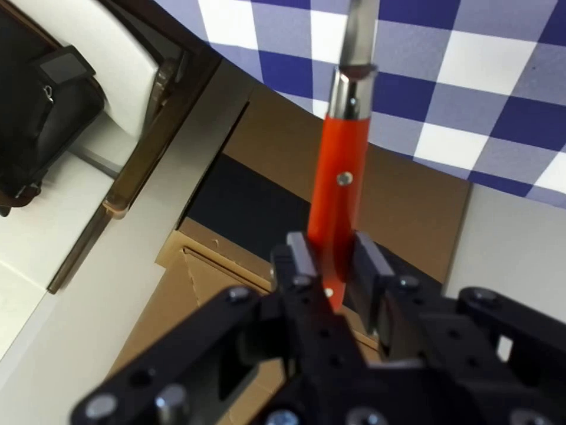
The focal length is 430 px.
[request] How far is the point at column 339, row 271 from me, looking through this camera? Give it in inches. No need to be exact.
[reply] 6 inches
[request] How far into the scene is the point at column 309, row 307, counting from the camera? Give it in inches. No need to be exact.
[reply] 5 inches
[request] What distance separates the point at column 163, row 111 from the camera? Give it in inches. No need to be exact.
[reply] 28 inches
[request] Of the point at column 221, row 205 and the point at column 368, row 38, which one is farther from the camera?
[reply] the point at column 221, row 205
[request] Give the depth of the point at column 185, row 254 relative to the camera. Give it in inches. No need to be exact.
[reply] 32 inches
[request] How far into the scene is the point at column 125, row 179, counting from the camera? Give it in inches. No need to be exact.
[reply] 27 inches
[request] I need the actual distance from the point at column 125, row 179 to the point at column 309, row 307, not the on-screen one. Give it in inches. No need to be exact.
[reply] 25 inches
